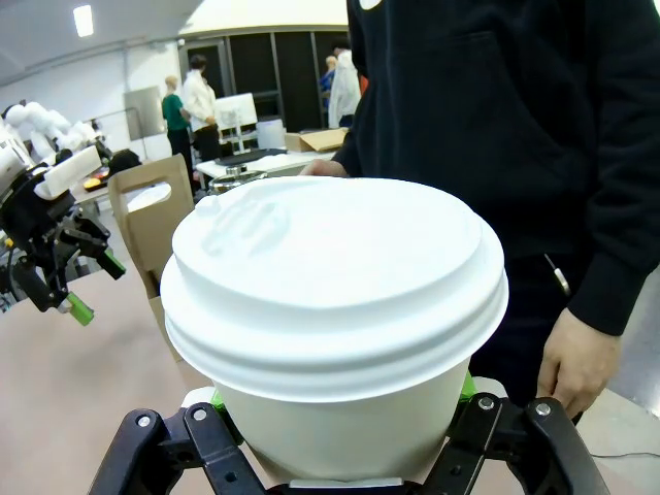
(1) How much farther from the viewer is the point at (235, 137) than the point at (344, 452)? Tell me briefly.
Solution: Around 4984 millimetres, I think.
